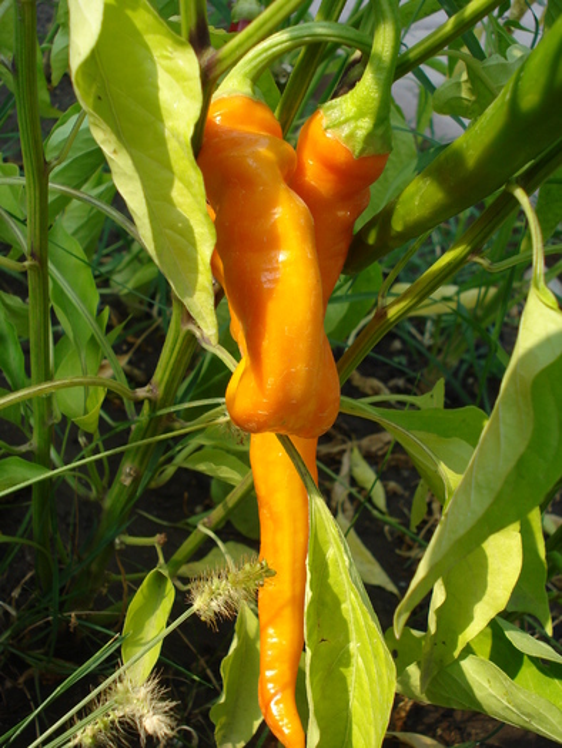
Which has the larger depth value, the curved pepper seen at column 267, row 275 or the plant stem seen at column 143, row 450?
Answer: plant stem
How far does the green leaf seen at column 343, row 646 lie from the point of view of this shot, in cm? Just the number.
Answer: 44.4
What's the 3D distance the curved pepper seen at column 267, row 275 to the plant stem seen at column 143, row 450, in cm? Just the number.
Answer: 16.6
